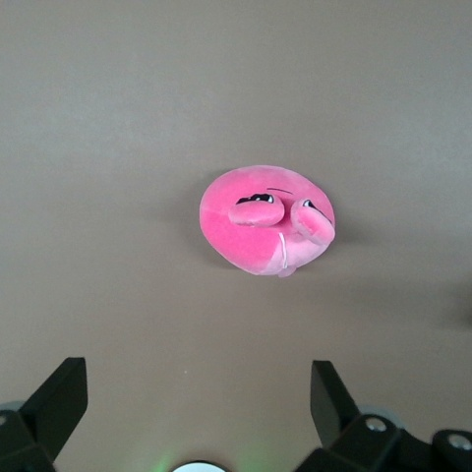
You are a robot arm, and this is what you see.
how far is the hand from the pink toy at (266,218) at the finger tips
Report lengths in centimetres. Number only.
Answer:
28.1
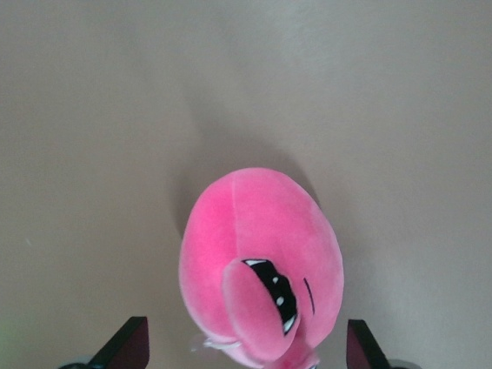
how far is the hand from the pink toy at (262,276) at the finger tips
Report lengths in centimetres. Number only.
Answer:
4.2
